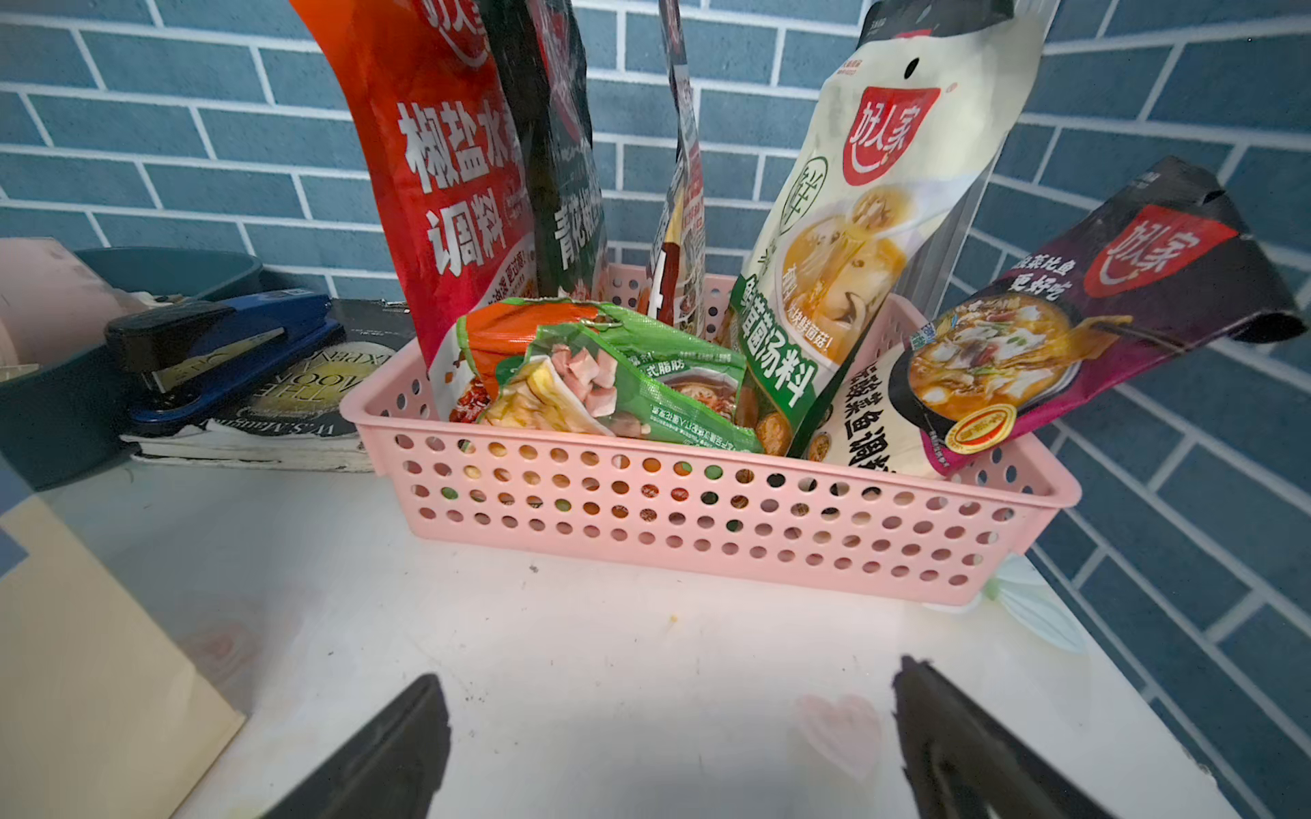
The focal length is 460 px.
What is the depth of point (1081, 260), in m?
0.254
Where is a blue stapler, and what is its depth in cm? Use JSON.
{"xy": [198, 351], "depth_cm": 29.8}
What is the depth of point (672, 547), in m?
0.247
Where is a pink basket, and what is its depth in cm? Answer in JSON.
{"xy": [794, 521], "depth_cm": 22.9}
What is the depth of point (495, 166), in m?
0.250
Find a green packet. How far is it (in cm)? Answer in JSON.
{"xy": [575, 388], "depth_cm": 19.2}
